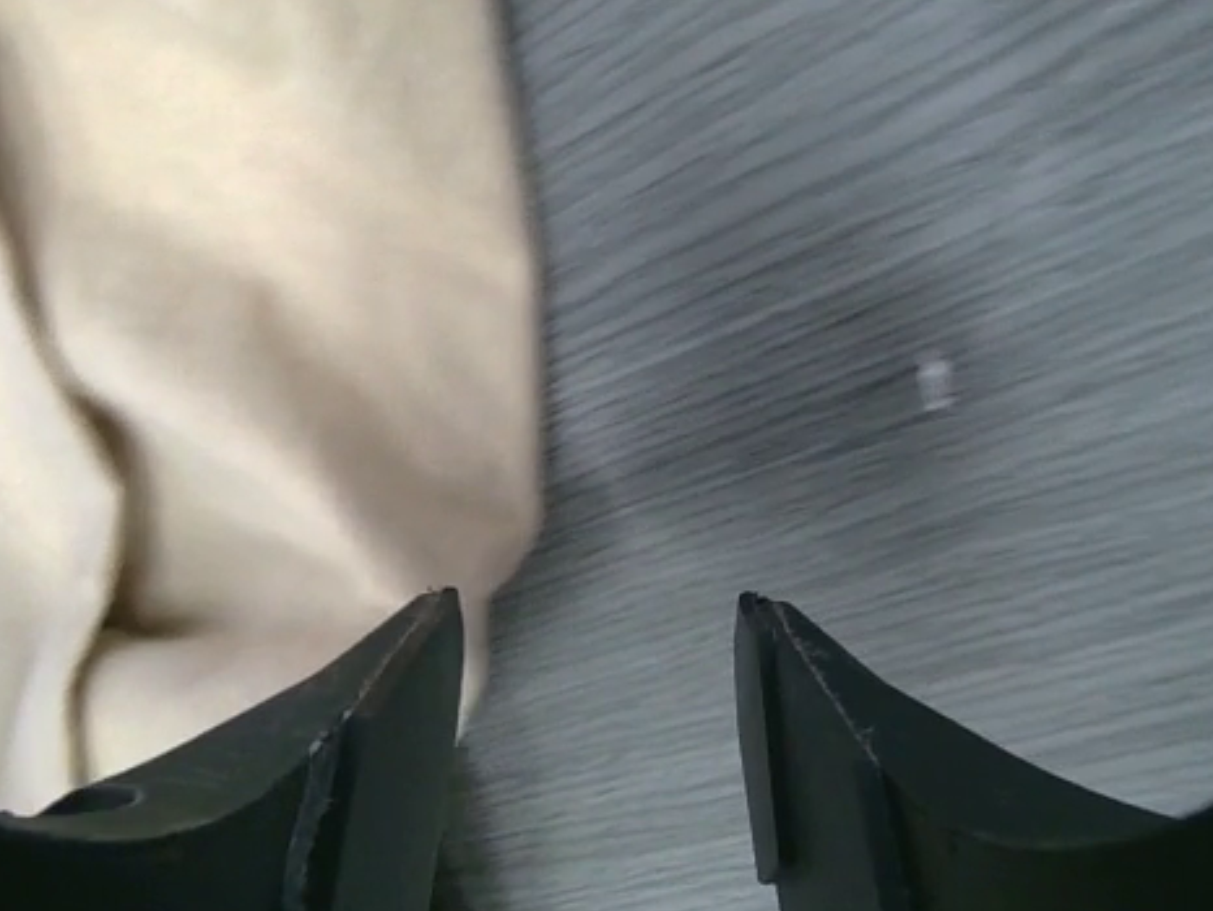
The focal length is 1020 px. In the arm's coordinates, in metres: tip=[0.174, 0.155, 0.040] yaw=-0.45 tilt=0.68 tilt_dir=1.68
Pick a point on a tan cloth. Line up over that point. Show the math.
Tan cloth: at (160, 324)
Going straight down, the gripper lands at: (671, 562)
Offset right in the picture ≈ -0.104 m
Offset up in the picture ≈ 0.035 m
Picture right, in the arm's axes = (cos(yaw), sin(yaw)) = (cos(-0.45), sin(-0.45)) = (0.900, -0.435)
Picture up, in the arm's axes = (-sin(yaw), cos(yaw)) = (0.435, 0.900)
Move = offset right × picture right + offset up × picture up = -0.104 × (0.900, -0.435) + 0.035 × (0.435, 0.900) = (-0.078, 0.077) m
Goal = tip + move = (0.174, 0.155) + (-0.078, 0.077) = (0.096, 0.232) m
Length of the move = √((-0.078)² + 0.077²) = 0.110 m
Lined up already (within 0.02 m)? 0.110 ≥ 0.02, so no
